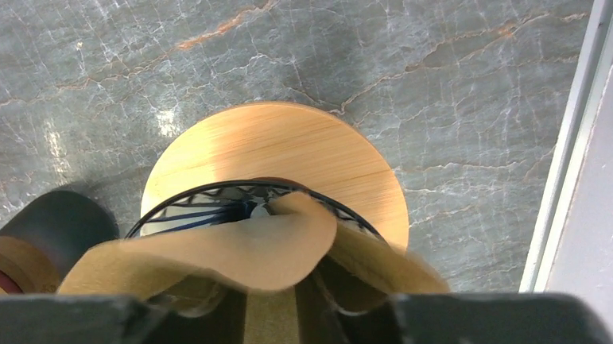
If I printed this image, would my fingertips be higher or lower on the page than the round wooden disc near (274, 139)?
The fingertips are lower in the image.
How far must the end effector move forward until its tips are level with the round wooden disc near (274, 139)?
I'd say 2.6 cm.
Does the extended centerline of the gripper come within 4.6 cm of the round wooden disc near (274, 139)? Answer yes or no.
yes
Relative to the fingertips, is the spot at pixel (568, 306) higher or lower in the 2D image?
In the 2D image, the spot at pixel (568, 306) appears lower than the fingertips.
